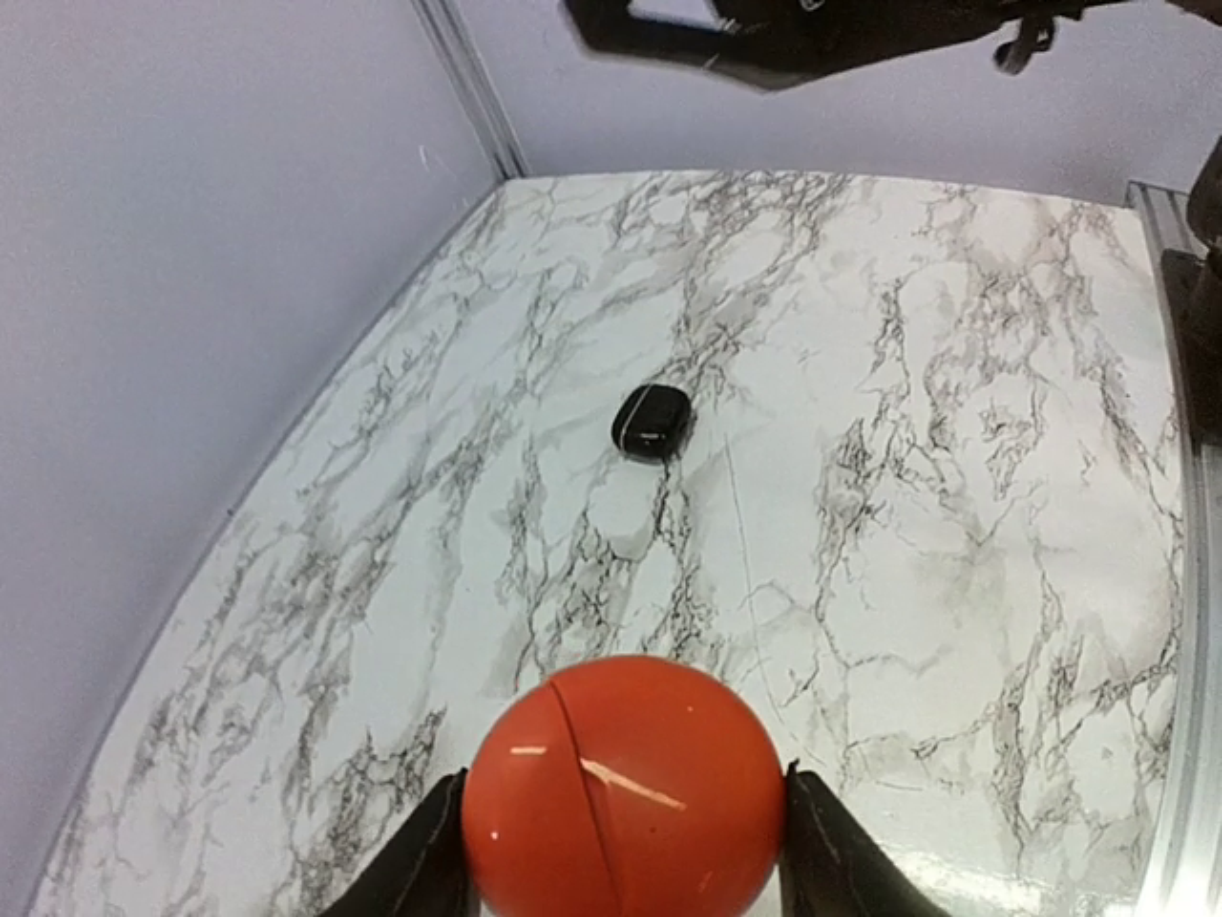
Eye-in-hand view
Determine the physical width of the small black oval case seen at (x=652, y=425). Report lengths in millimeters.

46 millimeters

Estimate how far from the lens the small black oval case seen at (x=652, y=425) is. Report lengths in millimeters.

405 millimeters

